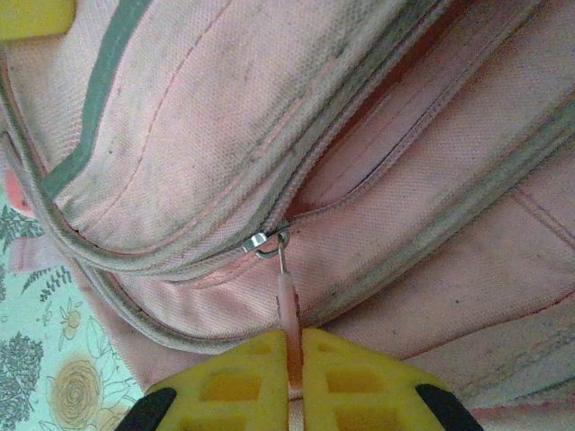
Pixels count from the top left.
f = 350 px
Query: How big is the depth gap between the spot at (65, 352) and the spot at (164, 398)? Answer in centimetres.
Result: around 15.6 centimetres
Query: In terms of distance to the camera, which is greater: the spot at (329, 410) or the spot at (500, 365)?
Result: the spot at (500, 365)
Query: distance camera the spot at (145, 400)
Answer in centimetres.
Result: around 6.1 centimetres
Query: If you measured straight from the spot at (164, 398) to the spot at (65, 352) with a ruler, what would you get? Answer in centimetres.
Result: around 20.3 centimetres
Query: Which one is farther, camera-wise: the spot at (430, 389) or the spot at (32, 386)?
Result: the spot at (32, 386)
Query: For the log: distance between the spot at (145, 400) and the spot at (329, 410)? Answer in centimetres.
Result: around 3.2 centimetres
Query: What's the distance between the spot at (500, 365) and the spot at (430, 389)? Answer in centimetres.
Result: around 4.9 centimetres
